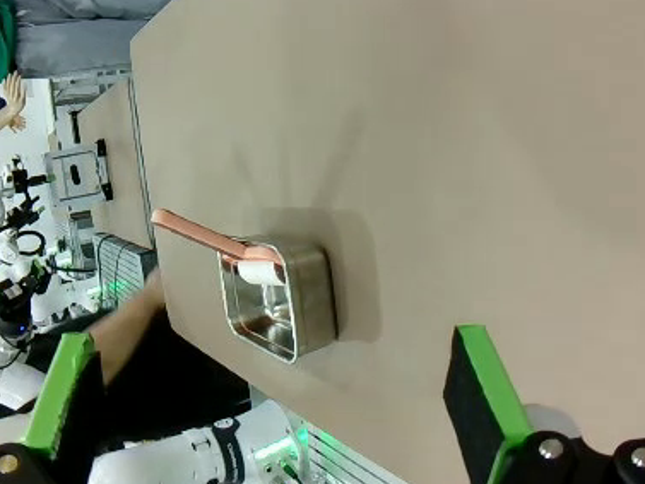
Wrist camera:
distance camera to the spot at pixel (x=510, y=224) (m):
0.417
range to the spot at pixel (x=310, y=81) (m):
0.603
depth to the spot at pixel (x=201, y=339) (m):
1.055
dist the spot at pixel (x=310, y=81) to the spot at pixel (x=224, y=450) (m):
0.728
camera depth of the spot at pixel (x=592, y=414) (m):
0.379
